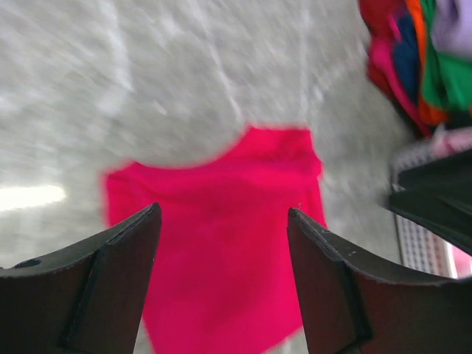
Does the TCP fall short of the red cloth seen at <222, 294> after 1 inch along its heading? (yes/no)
No
